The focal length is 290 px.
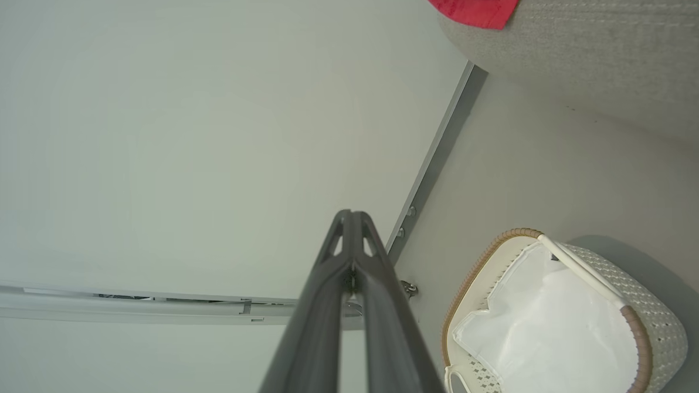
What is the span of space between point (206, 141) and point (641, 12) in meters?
0.729

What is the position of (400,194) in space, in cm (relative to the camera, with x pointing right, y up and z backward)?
(15.0, 0.6, -84.9)

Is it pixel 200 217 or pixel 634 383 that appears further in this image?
pixel 200 217

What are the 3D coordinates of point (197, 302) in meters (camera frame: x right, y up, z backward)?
(-0.497, -0.345, -0.893)

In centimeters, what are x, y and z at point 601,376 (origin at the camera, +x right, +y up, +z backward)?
(33.4, -23.8, -34.8)

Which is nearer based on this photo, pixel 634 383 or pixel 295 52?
pixel 634 383

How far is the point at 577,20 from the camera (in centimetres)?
18.9

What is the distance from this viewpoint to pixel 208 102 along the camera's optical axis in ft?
2.111

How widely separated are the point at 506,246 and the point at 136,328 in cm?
93.9

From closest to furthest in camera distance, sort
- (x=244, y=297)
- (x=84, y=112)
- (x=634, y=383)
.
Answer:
(x=634, y=383)
(x=84, y=112)
(x=244, y=297)

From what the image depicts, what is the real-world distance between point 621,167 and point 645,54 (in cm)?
37.3

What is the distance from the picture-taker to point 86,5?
50.1 centimetres

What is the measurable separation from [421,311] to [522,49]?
2.463 ft

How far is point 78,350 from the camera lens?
64.4 centimetres

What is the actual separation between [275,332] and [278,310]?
0.112 m

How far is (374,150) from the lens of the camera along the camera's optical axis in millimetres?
769

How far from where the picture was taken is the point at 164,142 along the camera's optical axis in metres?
0.656

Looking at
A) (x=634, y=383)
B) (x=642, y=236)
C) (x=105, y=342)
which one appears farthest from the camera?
(x=105, y=342)

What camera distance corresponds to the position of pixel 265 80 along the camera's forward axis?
648mm

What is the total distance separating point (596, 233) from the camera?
0.446 m

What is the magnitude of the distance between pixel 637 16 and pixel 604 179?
15.66 inches

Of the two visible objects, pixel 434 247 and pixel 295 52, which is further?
pixel 434 247

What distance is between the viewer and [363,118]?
723mm
